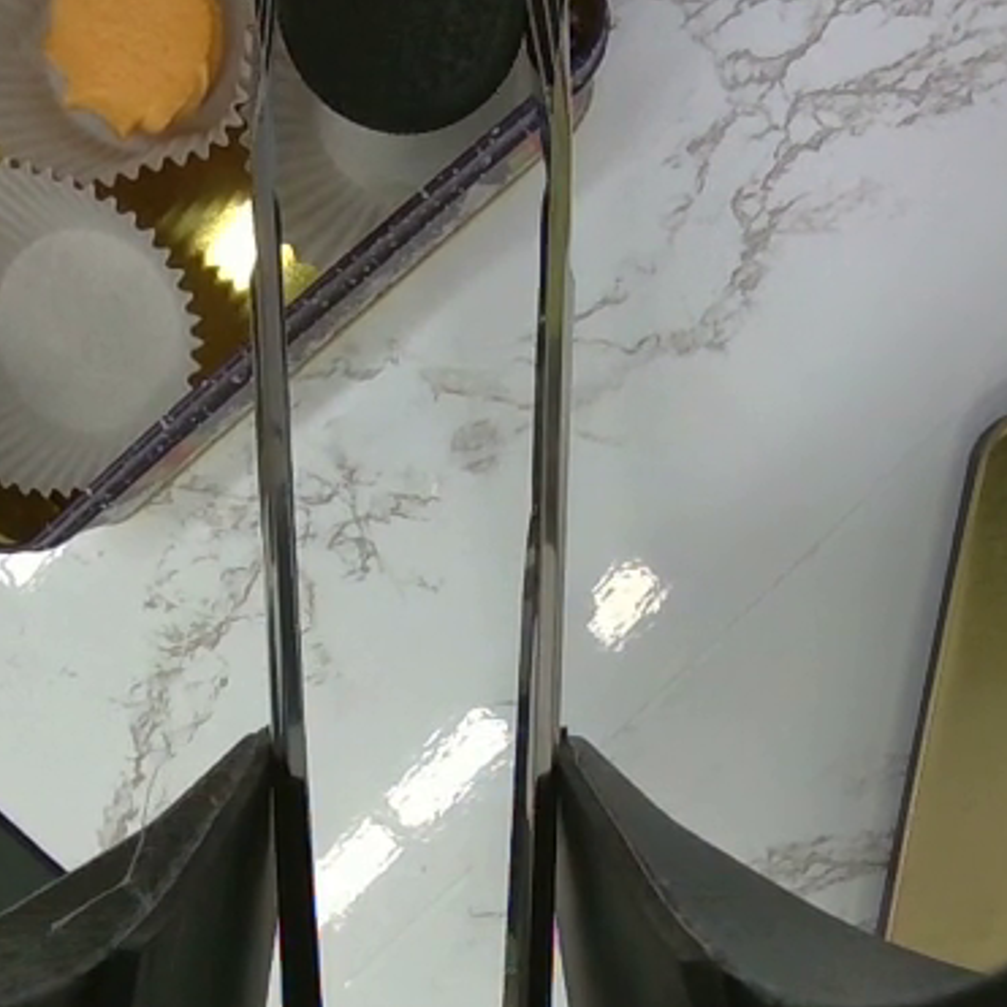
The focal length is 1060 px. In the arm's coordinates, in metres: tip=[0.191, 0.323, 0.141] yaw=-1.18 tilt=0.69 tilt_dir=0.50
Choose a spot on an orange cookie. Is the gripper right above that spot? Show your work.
Orange cookie: pixel (134, 42)
Spot straight below the gripper: (462, 606)
Error right in the image ≈ -0.071 m
Error up in the image ≈ 0.131 m
Image right, in the arm's axes = (cos(yaw), sin(yaw)) = (cos(-1.18), sin(-1.18)) = (0.381, -0.925)
Image up, in the arm's axes = (-sin(yaw), cos(yaw)) = (0.925, 0.381)
Move = error right * image right + error up * image up = -0.071 * (0.381, -0.925) + 0.131 * (0.925, 0.381) = (0.094, 0.116) m
New position = tip + move = (0.191, 0.323) + (0.094, 0.116) = (0.285, 0.439) m
Length of the move = sqrt(0.094^2 + 0.116^2) = 0.149 m
Lined up (within 0.02 m)? 0.149 >= 0.02, so no
